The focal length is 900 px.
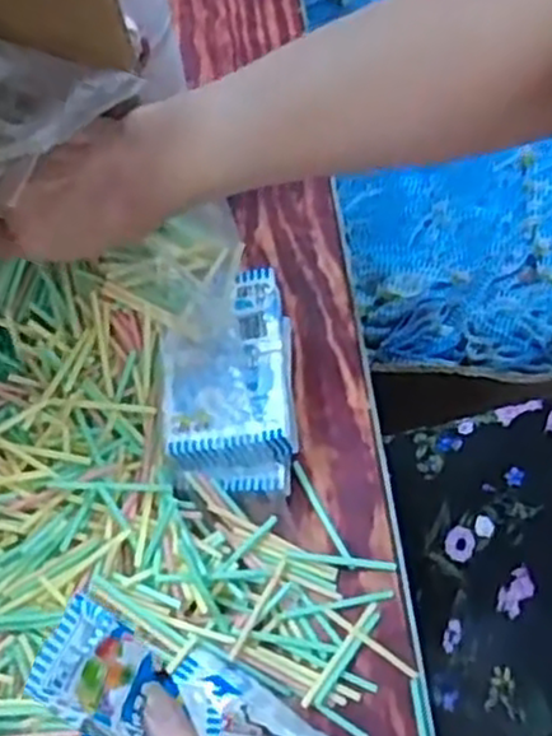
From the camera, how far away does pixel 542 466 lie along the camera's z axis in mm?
519

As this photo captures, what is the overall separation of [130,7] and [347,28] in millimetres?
122

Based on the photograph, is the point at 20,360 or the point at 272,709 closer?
the point at 272,709

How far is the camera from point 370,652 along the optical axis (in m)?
0.477

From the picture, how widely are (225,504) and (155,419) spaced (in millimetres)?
62

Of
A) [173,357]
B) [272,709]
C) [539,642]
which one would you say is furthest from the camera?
[173,357]

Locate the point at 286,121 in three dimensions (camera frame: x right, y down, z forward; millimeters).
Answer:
(5, -111, 408)

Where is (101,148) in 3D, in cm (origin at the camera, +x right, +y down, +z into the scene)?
(-9.0, -11.2, 45.8)

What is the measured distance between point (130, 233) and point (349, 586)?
225mm

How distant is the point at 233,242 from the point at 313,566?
192 mm

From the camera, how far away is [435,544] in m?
0.538

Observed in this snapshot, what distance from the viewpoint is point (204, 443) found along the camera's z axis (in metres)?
0.491

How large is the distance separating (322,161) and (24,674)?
290mm

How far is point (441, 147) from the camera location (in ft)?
1.316

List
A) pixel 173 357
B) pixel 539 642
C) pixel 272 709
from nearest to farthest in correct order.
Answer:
pixel 539 642, pixel 272 709, pixel 173 357

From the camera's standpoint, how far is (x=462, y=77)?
37.0cm

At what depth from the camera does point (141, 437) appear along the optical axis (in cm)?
50.8

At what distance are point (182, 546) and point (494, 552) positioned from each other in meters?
0.161

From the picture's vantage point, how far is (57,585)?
45.7 centimetres

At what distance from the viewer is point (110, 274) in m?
0.521

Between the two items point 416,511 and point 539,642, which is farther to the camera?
point 416,511

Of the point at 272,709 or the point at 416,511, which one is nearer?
the point at 272,709

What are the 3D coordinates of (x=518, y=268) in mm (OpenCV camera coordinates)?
(200, -82, 754)
